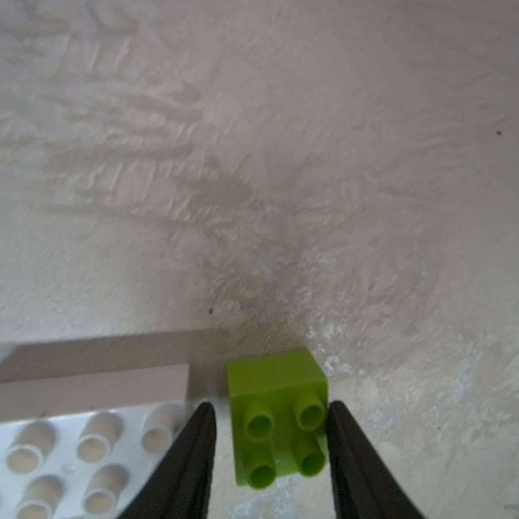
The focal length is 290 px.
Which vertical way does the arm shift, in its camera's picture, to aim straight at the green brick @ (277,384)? up
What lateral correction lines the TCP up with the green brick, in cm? 0.1 to the right
